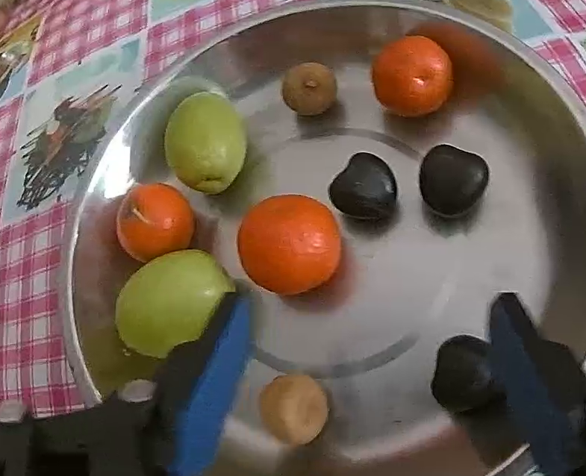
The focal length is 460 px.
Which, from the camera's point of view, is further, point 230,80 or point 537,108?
point 230,80

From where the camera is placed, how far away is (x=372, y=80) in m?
0.196

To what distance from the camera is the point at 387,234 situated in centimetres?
18.7

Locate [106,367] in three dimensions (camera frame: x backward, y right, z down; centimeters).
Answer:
(-17.8, -8.0, 5.6)

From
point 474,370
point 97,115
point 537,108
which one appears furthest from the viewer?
point 97,115

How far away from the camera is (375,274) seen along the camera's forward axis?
0.183 metres

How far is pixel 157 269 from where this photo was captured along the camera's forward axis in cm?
17.6

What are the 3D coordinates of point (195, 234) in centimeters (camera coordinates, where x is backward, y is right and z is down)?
(-21.5, -4.6, -0.1)

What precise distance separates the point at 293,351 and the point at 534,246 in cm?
10.5

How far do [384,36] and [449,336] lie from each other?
14.3 centimetres

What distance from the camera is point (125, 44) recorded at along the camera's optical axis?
0.975 feet

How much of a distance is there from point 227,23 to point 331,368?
22.2 centimetres

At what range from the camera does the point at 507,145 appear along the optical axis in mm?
179

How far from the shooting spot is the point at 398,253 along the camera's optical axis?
0.602 feet

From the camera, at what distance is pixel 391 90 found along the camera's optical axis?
0.617 feet

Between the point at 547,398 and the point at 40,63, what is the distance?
40.6 centimetres

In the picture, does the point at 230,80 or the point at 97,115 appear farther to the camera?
the point at 97,115

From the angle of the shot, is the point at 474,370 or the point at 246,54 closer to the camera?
the point at 474,370

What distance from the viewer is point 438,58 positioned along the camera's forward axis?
0.586 feet

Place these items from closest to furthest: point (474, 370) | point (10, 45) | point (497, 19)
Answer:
point (474, 370)
point (497, 19)
point (10, 45)

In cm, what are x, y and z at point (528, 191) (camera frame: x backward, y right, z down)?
(-17.0, 9.7, -1.8)

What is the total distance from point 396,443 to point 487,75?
0.159m

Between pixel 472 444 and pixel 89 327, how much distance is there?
15.9 centimetres
